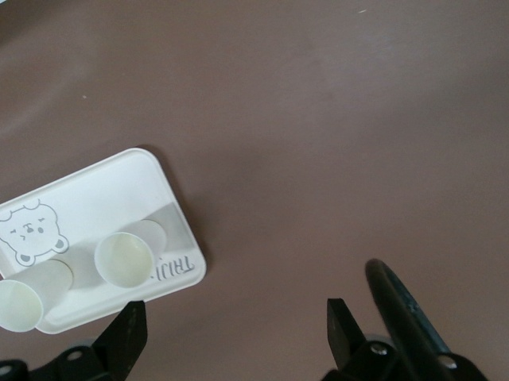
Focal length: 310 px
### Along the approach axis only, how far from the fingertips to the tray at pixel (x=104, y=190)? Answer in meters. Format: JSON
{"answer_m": 0.288}

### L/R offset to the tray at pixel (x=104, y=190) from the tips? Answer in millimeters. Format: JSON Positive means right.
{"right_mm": -207}

